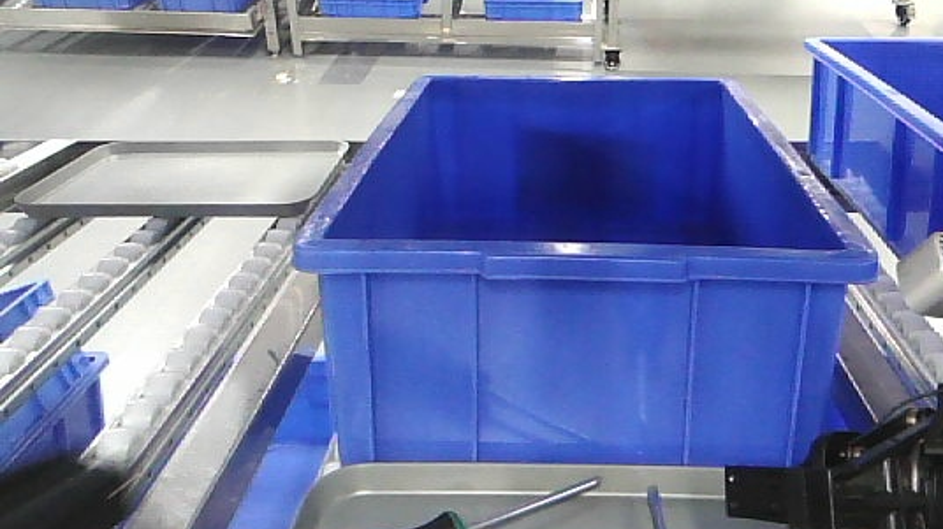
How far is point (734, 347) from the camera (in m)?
0.55
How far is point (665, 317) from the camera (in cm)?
54.0
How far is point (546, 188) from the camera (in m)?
0.98
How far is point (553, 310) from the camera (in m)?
0.54
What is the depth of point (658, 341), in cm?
54.7
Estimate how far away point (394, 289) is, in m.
0.54
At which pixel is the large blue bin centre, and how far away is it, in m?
(518, 269), 0.510 m
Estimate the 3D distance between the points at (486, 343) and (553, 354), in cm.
4.3
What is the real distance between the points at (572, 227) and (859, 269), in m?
0.50
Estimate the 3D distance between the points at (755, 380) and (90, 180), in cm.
94.4
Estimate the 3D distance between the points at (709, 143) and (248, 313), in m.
0.51
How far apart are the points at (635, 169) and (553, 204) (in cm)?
10.4
